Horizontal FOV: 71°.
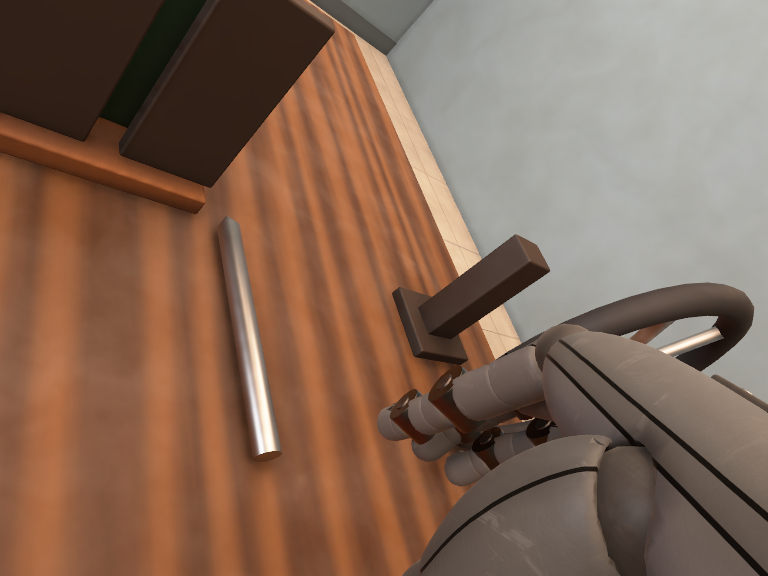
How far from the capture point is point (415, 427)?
6.23 inches

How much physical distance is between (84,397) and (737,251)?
8.119 ft

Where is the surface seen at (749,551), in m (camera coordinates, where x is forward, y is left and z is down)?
(0.055, -0.037, 0.027)

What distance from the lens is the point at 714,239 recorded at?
223.8 cm

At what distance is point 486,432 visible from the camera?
18.0 cm

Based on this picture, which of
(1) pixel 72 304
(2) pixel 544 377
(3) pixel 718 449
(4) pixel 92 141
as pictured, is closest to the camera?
(3) pixel 718 449

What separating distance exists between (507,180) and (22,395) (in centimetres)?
298.1

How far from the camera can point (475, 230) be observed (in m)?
3.109

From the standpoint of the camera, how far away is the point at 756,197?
85.17 inches

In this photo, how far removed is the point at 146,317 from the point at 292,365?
0.331 ft

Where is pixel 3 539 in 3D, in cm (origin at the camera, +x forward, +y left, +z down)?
(20.9, 14.7, 9.7)

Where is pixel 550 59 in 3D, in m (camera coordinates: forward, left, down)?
(2.990, -0.919, -1.261)

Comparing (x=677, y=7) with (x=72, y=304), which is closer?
(x=72, y=304)

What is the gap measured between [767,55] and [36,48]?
2769mm

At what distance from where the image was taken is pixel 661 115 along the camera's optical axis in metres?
2.497

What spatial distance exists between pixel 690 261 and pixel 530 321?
77.2cm

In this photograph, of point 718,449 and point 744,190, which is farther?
point 744,190

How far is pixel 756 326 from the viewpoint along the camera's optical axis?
2075mm

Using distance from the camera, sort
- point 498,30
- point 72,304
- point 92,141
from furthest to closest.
point 498,30 → point 92,141 → point 72,304

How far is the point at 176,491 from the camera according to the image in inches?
10.45

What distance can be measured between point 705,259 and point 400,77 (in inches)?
96.20

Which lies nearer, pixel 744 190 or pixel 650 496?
pixel 650 496

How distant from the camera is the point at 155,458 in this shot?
0.267 m
